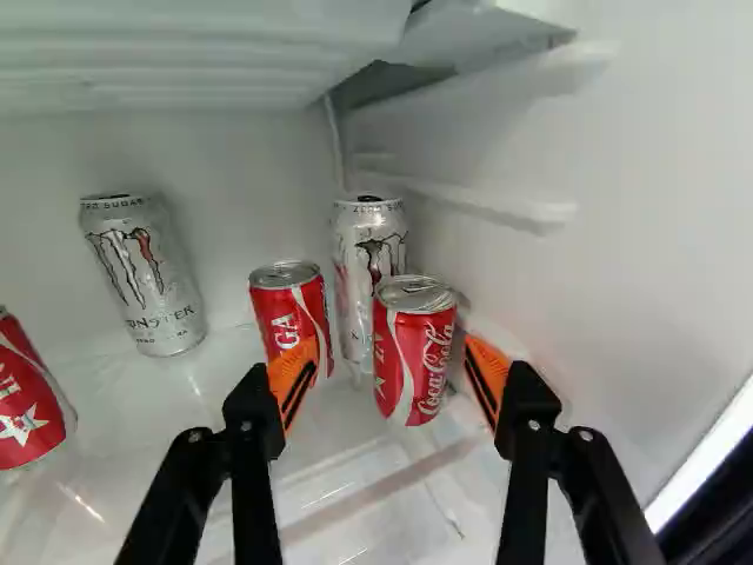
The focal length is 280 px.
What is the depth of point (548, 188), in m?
0.131
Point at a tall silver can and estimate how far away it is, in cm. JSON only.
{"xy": [132, 240], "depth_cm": 22.9}
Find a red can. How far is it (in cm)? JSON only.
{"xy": [414, 306], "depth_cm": 17.5}
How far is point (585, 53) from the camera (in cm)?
10.5
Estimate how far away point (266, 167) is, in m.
0.311
